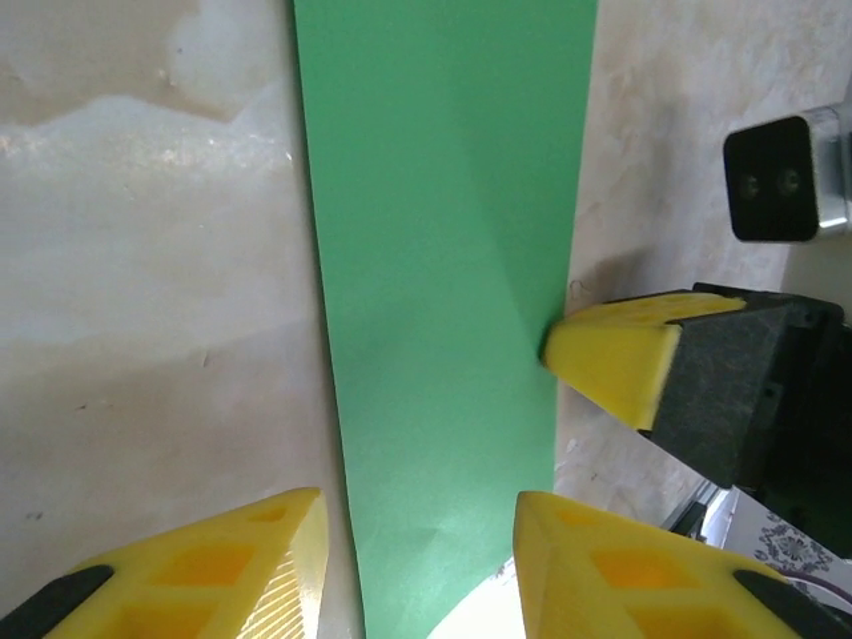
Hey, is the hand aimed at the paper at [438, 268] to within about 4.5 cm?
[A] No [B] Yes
B
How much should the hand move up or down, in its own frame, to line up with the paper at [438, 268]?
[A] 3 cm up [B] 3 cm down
A
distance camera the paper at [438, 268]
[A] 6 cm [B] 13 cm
B
